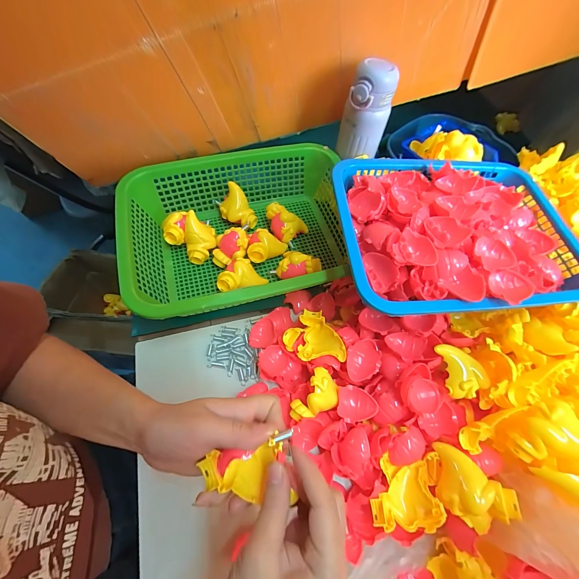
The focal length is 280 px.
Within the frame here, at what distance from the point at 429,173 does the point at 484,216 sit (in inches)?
3.90

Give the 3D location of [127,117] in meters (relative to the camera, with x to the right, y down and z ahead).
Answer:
(-0.248, -0.264, 0.438)

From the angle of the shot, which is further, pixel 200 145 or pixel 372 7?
pixel 200 145

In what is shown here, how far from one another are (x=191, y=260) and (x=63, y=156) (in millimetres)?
284

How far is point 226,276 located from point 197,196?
182 mm

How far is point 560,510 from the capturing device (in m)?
0.240

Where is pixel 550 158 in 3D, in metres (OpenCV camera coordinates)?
(0.404, -0.202, 0.440)

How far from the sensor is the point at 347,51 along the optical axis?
0.402 metres

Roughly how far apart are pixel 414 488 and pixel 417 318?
0.183 metres

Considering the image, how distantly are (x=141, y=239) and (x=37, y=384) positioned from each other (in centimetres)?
21.8

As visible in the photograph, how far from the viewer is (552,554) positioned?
238 millimetres

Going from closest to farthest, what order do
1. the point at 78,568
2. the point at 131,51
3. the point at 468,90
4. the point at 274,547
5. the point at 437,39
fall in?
the point at 274,547
the point at 78,568
the point at 131,51
the point at 437,39
the point at 468,90

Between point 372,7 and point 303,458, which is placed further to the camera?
point 372,7

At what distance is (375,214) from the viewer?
1.081 feet

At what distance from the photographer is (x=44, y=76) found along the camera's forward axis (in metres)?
0.375

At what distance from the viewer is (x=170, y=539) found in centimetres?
31.1

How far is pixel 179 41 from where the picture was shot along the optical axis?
34.6 cm

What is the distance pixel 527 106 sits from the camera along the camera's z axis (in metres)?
0.650

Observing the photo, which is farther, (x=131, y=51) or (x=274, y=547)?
(x=131, y=51)

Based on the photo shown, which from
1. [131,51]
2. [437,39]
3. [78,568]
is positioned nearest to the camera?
[78,568]

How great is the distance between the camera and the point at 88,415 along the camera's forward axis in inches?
9.79

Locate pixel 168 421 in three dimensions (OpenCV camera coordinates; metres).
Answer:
(-0.094, 0.103, 0.222)
